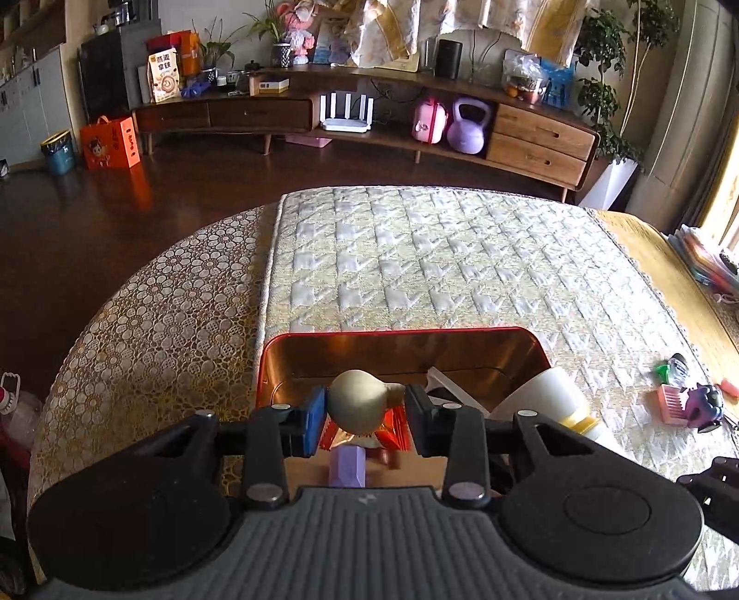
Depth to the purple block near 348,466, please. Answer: 189 mm
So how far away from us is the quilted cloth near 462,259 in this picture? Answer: 372 mm
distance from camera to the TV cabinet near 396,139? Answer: 1510 mm
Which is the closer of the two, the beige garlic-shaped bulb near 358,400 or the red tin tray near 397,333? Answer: the beige garlic-shaped bulb
